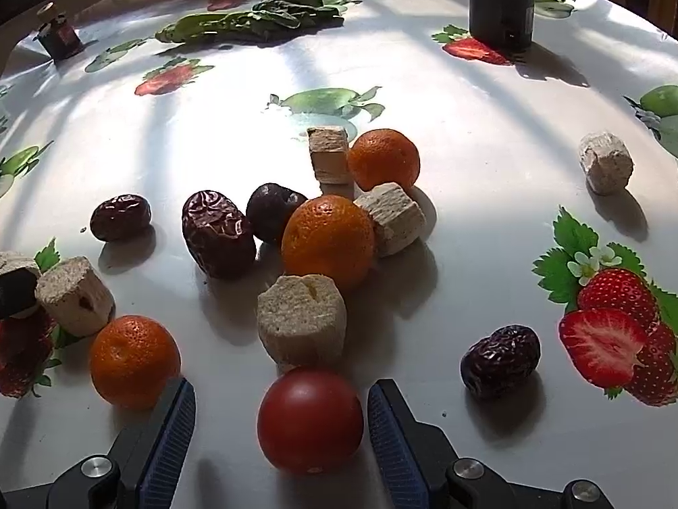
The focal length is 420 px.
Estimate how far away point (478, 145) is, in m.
0.189
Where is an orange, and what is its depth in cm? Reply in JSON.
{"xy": [133, 353], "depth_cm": 12.5}
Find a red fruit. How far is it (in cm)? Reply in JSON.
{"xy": [602, 341], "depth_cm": 11.3}
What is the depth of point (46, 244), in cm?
21.2
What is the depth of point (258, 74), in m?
0.286
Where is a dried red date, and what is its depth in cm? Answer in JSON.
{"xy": [219, 237], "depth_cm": 15.2}
